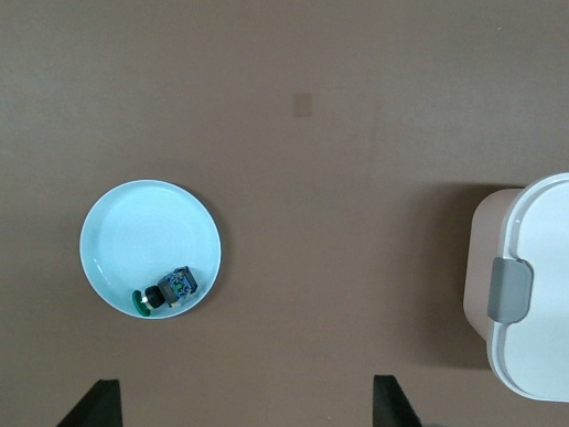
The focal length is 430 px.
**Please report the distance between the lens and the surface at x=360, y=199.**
~22.4 inches

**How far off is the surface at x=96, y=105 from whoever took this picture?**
~21.6 inches

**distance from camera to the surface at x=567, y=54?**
~21.7 inches

